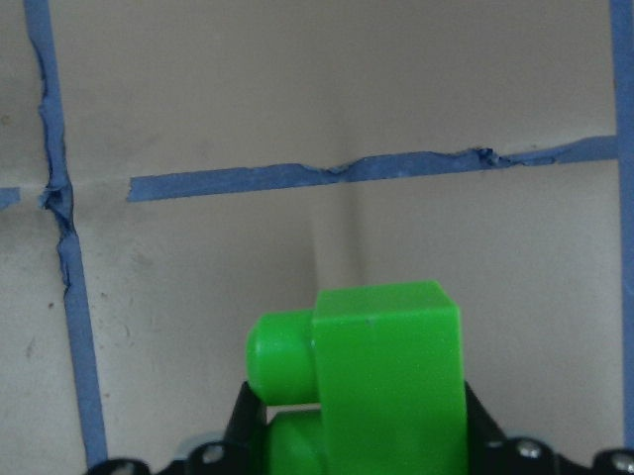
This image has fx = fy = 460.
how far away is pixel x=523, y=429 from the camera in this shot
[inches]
8 inches

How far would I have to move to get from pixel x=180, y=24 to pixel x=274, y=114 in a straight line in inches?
2 inches

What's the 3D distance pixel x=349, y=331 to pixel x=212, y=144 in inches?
4 inches

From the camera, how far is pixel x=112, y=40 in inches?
7 inches

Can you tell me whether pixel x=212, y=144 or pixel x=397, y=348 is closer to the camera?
Pixel x=397, y=348

